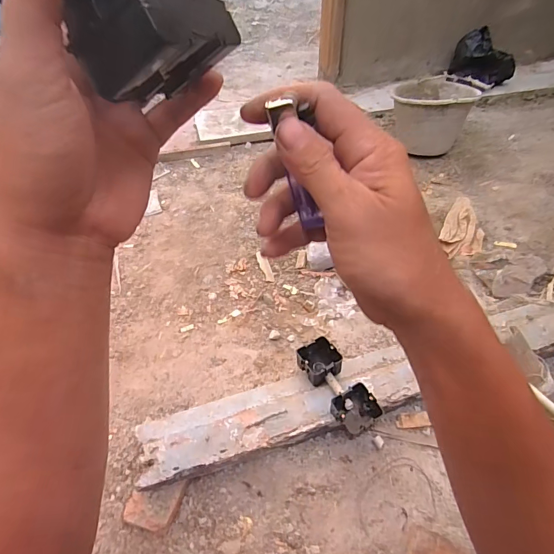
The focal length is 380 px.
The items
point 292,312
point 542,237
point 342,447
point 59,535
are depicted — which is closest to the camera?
point 59,535

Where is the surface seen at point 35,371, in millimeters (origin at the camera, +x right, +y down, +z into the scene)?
(-124, 49, 197)

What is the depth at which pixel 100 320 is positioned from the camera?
0.221 metres

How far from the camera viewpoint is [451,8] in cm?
165.3

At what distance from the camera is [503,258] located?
101.4cm

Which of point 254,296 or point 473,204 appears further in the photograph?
point 473,204

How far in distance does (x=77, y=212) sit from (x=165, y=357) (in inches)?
28.34

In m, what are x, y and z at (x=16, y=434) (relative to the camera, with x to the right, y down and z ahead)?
(-0.139, 0.084, 0.204)

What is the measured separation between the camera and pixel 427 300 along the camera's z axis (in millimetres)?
188

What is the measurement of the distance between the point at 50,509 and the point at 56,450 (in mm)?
37

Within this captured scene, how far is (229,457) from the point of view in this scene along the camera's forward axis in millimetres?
643

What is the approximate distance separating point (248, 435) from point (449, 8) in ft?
6.261

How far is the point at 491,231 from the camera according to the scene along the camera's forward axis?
1.114m

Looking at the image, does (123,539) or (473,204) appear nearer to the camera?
(123,539)

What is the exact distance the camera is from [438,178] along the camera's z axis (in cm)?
132.9

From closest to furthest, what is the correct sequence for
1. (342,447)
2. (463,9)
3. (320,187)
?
(320,187)
(342,447)
(463,9)

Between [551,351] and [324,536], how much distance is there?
0.577 m

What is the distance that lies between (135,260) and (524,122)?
1.669 meters

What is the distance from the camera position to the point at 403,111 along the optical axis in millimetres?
1352

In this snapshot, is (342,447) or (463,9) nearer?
(342,447)

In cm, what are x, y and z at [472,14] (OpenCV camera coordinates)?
(88.0, -117.9, 172.0)

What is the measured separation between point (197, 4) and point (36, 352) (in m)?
0.185

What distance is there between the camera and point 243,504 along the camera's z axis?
2.151 ft
